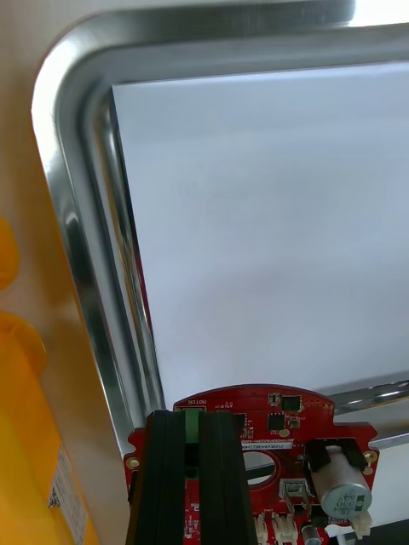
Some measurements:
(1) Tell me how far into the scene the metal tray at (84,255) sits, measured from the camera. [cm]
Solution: around 15.1 cm
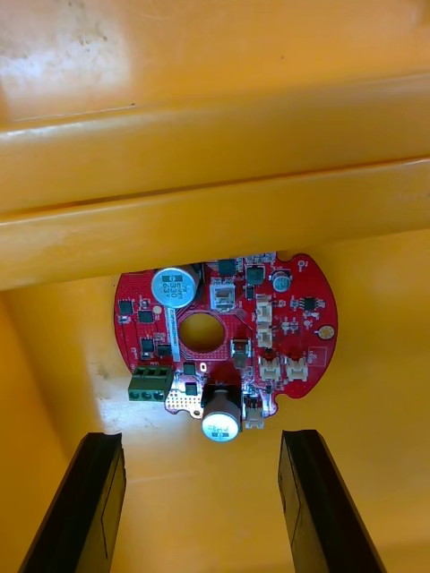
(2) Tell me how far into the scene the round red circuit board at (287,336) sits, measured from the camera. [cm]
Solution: around 14.2 cm
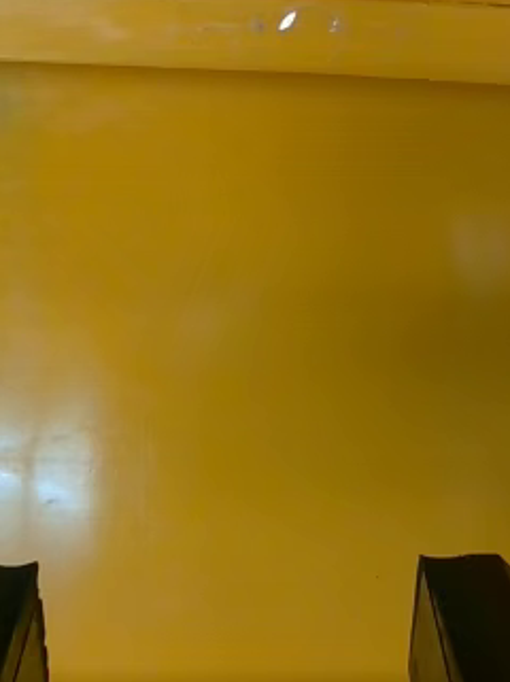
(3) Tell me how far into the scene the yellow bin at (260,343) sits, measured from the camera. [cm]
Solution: around 25.8 cm
